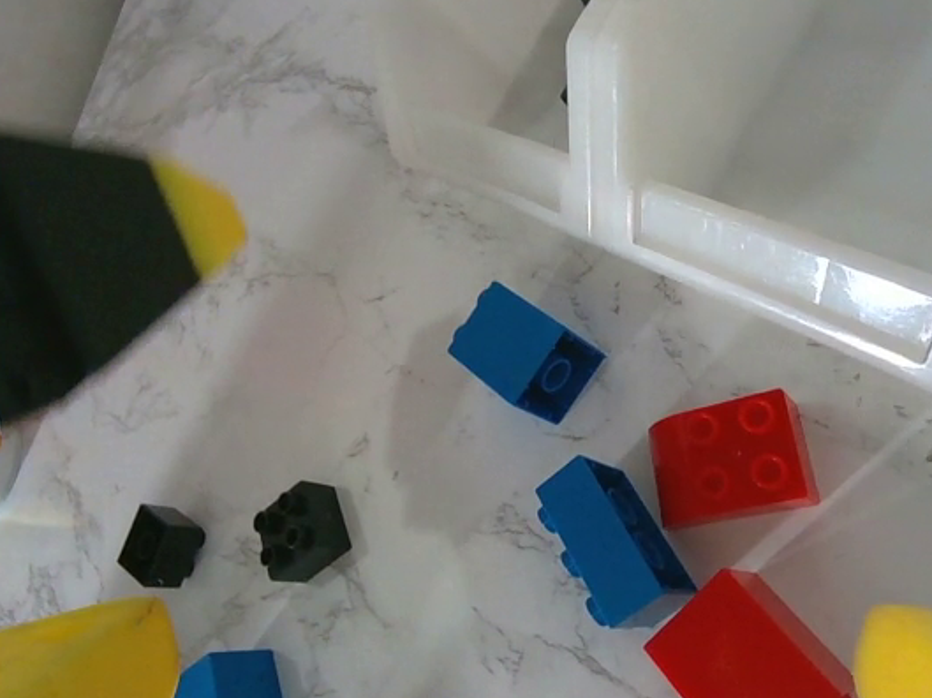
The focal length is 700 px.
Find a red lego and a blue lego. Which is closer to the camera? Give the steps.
Red lego: pixel (756, 677), depth ≈ 16.8 cm
Blue lego: pixel (510, 346), depth ≈ 23.8 cm
Compare the depths: 16.8 < 23.8
Answer: red lego
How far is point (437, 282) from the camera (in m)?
0.311
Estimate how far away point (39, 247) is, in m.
0.156
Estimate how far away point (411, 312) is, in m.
0.314
